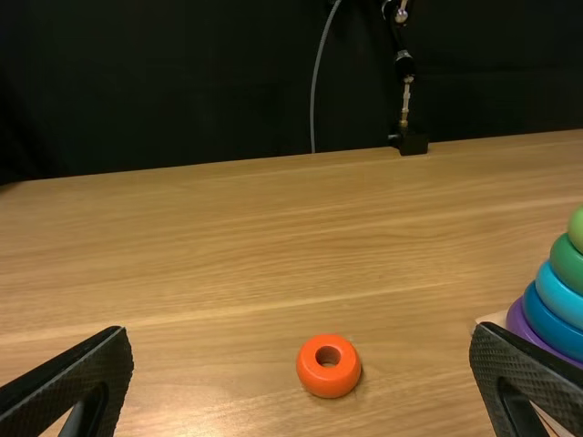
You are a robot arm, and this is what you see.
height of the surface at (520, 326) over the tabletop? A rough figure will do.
Approximately 39 mm.
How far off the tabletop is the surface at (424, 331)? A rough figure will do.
Approximately 0 mm.
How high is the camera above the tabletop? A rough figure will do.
Approximately 223 mm.
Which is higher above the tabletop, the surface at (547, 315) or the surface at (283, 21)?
The surface at (283, 21).
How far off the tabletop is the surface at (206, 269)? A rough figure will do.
Approximately 0 mm.
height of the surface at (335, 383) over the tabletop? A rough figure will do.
Approximately 18 mm.
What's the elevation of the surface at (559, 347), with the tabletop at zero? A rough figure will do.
Approximately 47 mm.
